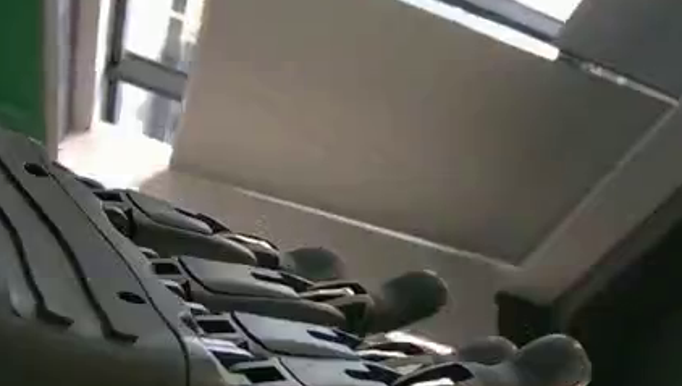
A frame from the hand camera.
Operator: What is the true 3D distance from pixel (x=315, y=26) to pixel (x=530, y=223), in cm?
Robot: I get 187.5 centimetres.
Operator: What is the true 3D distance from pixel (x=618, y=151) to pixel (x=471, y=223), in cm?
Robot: I get 107.6 centimetres.
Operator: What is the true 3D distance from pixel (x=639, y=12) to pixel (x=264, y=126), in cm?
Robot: I get 217.7 centimetres.
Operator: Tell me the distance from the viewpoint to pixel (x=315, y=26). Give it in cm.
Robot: 360.1 centimetres or so.
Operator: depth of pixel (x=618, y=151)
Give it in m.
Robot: That's 3.813 metres.
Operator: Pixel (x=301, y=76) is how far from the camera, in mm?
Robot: Around 3851 millimetres.
